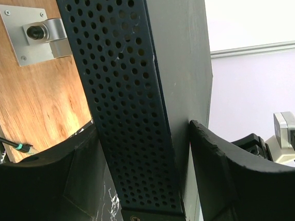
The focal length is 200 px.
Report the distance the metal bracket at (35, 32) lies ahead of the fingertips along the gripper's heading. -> approx. 22.0 cm
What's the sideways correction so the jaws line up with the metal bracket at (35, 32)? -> 19.6 cm to the left
